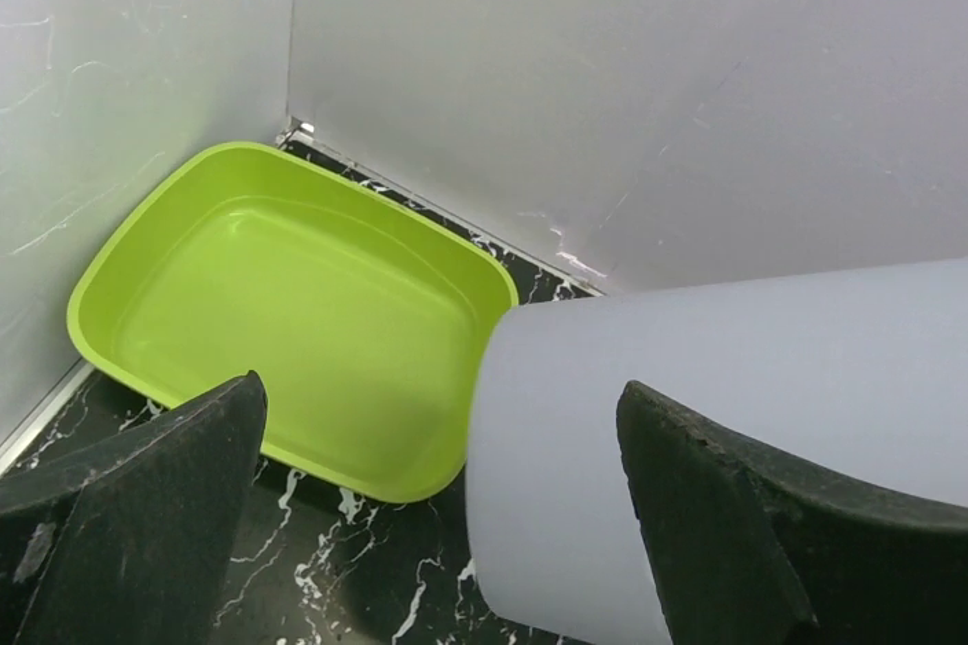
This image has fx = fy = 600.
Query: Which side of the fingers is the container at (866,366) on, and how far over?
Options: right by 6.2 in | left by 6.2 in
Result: right by 6.2 in
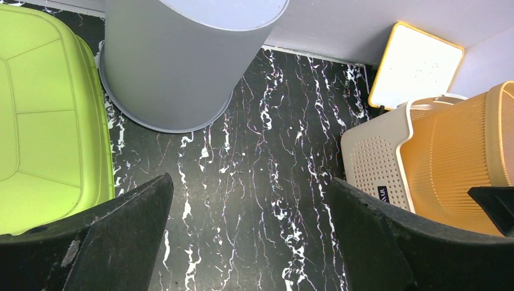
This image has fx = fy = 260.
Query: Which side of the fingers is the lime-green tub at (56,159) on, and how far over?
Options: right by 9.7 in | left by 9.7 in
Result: left by 9.7 in
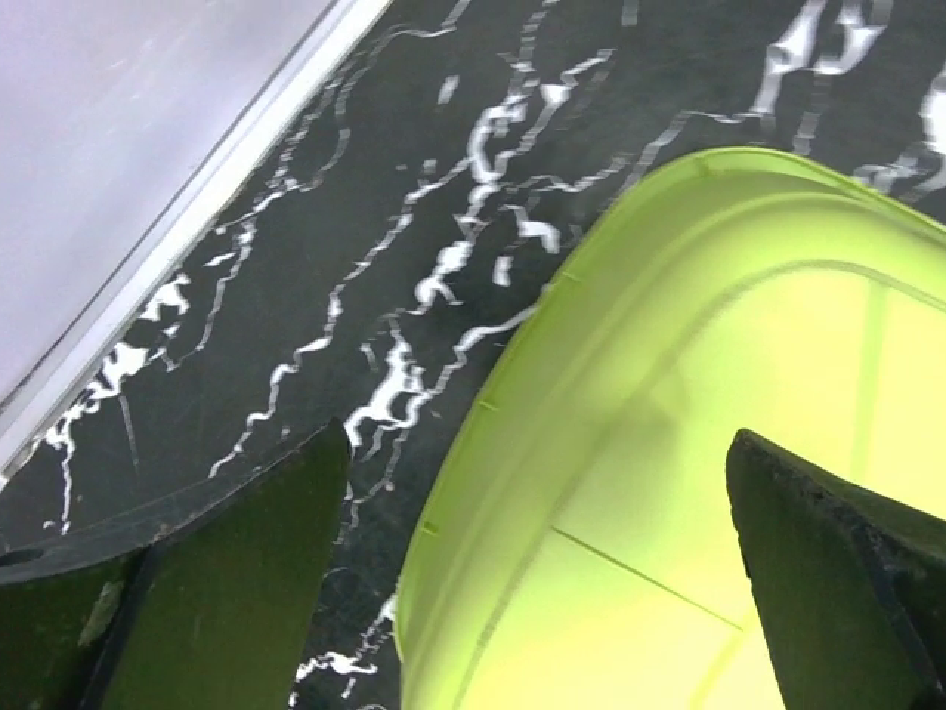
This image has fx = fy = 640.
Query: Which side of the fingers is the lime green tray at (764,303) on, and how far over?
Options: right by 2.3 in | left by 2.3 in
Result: right by 2.3 in
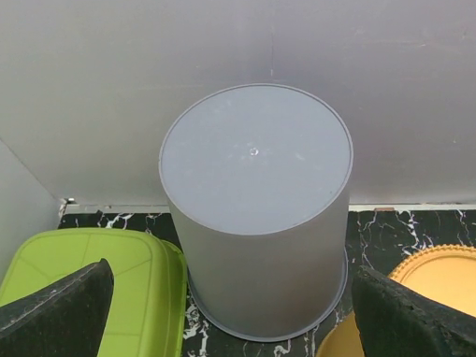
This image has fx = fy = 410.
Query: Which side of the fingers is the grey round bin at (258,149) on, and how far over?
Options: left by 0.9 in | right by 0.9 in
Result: right by 0.9 in
